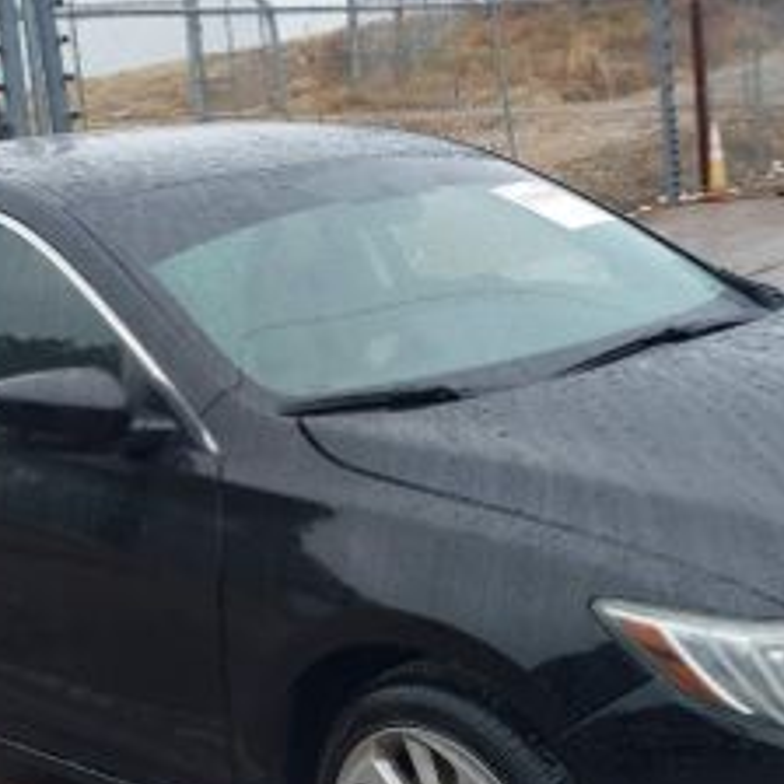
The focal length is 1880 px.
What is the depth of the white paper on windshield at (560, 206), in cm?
462.1
